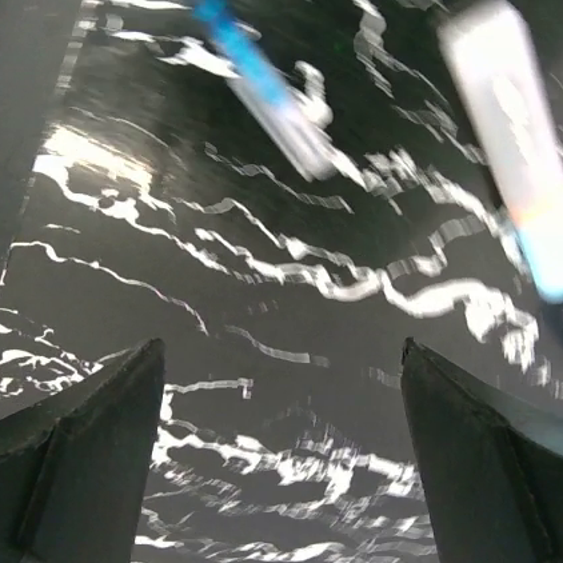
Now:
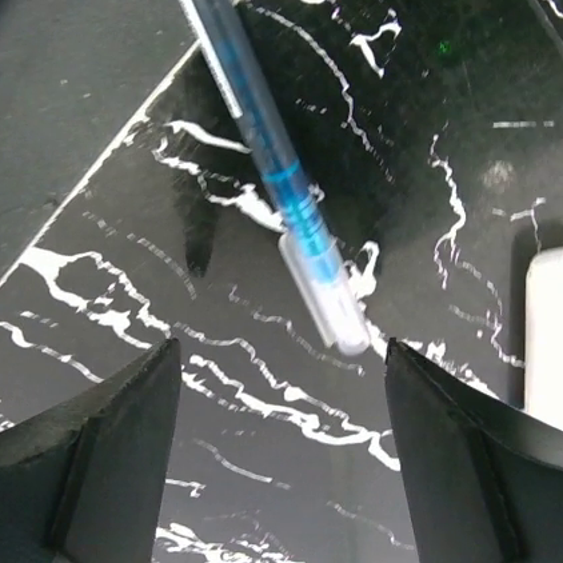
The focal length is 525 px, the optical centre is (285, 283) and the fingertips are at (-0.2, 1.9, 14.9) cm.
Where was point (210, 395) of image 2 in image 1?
[226, 271]
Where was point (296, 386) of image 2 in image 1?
[294, 236]
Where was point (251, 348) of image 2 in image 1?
[245, 208]
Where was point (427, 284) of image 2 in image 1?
[369, 93]
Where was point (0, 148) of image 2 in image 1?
out of view
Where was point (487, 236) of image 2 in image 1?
[393, 24]
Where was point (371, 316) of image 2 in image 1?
[337, 144]
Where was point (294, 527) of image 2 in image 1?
[350, 413]
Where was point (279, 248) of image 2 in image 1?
[237, 95]
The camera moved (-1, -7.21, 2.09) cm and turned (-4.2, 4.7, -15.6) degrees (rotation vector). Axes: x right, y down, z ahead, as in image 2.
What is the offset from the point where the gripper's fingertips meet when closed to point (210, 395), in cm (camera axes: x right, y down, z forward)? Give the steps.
Same point in image 1: (226, 271)
Lens distortion: small
With the camera's turn undone = (226, 271) rotated by (4.2, -4.7, 15.6) degrees = (193, 211)
Disparity in y = 211 - 395 = -184 px
Pixels from centre = 211 - 283 = -72 px
Depth = (focal length * move down - pixels from centre * move ahead) / disparity = (525 * (-7.21) - (-72) * 2.09) / (-184) = (-3785.25 - (-150.48)) / (-184) = -3634.77 / (-184) = 19.8 cm
Right of the camera = (x - centre x) * depth / focal length = (210 - 285) * 19.8 / 525 = -2.8 cm
Down from the camera = (y - centre y) * depth / focal length = (395 - 283) * 19.8 / 525 = 4.2 cm
From the fingertips = (right, down, depth) - fingertips = (-2.8, 4.2, 19.8) - (-0.2, 1.9, 14.9) = (-2.6, 2.3, 4.9) cm
If I closed now, would that point be between the fingertips? no
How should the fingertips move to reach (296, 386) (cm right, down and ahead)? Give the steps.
Same point in image 1: (294, 236)
Lens distortion: small
With the camera's turn undone = (294, 236) rotated by (4.2, -4.7, 15.6) degrees = (269, 196)
Disparity in y = 196 - 386 = -190 px
Pixels from centre = 196 - 283 = -87 px
Depth = (focal length * move down - pixels from centre * move ahead) / disparity = (525 * (-7.21) - (-87) * 2.09) / (-190) = (-3785.25 - (-181.83)) / (-190) = -3603.42 / (-190) = 19.0 cm
Right of the camera = (x - centre x) * depth / focal length = (296 - 285) * 19.0 / 525 = 0.4 cm
Down from the camera = (y - centre y) * depth / focal length = (386 - 283) * 19.0 / 525 = 3.7 cm
From the fingertips = (right, down, depth) - fingertips = (0.4, 3.7, 19.0) - (-0.2, 1.9, 14.9) = (0.6, 1.8, 4.1) cm
If I closed now, would that point be between the fingertips? no
